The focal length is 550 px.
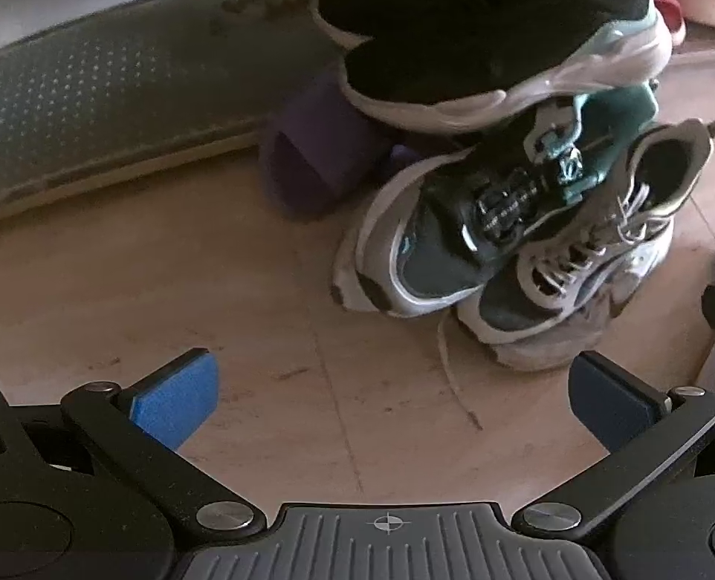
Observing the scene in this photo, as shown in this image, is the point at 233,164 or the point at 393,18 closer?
the point at 393,18

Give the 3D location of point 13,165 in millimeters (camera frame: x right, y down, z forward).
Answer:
(-416, -137, 558)

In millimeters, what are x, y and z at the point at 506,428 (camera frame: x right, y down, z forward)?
(131, 126, 470)

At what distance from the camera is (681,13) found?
0.583 meters

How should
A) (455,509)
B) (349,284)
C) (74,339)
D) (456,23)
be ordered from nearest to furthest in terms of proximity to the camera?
(455,509) → (456,23) → (349,284) → (74,339)

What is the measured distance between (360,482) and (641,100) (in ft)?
1.277

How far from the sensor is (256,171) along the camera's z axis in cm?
59.9

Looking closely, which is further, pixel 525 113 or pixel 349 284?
pixel 349 284

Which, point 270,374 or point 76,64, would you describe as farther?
point 76,64

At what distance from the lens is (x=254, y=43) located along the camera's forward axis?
617 mm

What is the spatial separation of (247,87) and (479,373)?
395 millimetres

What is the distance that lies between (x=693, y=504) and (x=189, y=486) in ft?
0.225

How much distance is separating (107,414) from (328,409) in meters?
0.410

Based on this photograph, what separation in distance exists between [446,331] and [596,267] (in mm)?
153

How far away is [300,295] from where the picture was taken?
0.537 metres

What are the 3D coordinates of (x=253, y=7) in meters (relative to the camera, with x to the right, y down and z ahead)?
(-0.142, -0.366, 0.648)

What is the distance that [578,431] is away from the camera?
0.464 m

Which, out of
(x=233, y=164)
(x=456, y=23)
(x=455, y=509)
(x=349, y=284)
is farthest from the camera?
(x=233, y=164)

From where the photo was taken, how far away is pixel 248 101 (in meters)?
0.576

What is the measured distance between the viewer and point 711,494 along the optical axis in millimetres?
61

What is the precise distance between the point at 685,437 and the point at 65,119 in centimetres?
68.9

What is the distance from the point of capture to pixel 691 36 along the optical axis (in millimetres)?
609

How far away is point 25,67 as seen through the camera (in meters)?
0.632
